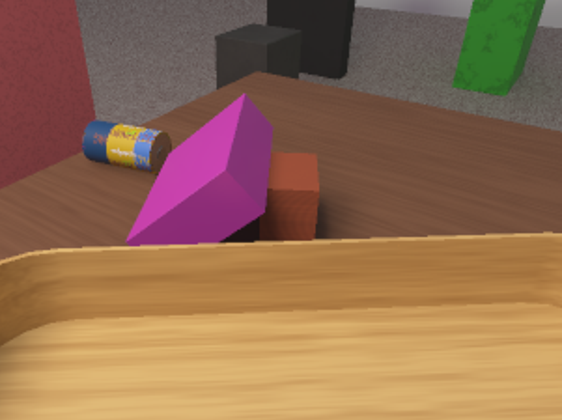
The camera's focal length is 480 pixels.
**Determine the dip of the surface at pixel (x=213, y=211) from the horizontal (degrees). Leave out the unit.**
90

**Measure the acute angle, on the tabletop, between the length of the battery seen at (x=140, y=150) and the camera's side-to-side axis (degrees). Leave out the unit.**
18

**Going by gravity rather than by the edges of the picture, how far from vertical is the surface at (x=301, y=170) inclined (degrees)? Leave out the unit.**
90

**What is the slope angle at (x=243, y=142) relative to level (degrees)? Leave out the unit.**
49

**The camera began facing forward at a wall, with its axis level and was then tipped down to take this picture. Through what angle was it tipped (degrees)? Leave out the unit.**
32

